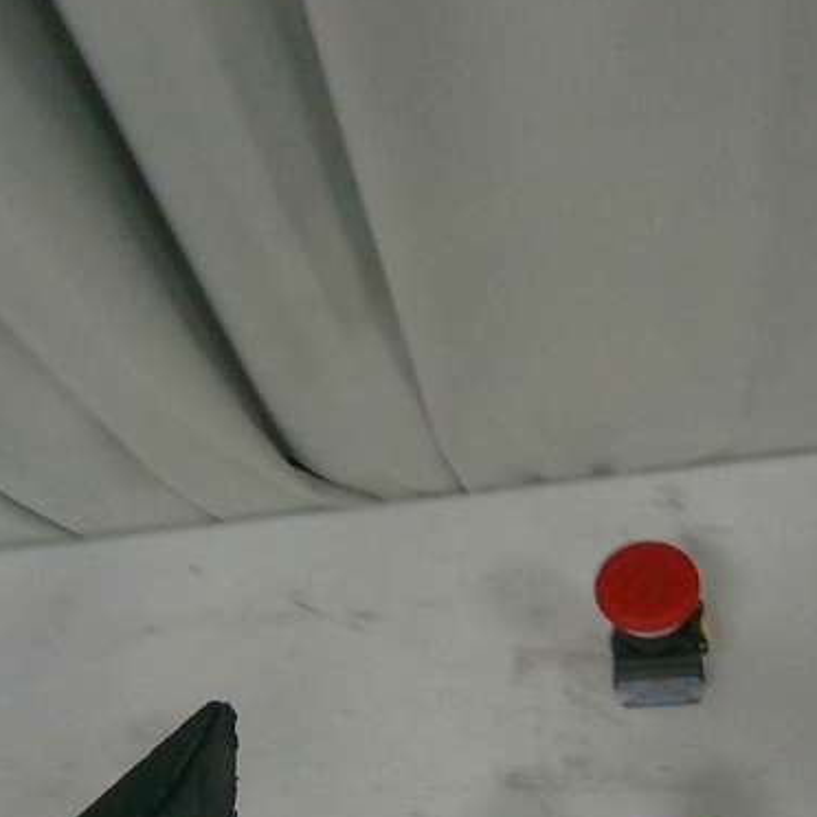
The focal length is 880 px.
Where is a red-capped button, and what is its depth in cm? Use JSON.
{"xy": [646, 585], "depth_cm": 31.4}
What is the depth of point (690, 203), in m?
0.284
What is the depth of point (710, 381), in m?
0.365
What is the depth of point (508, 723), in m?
0.373
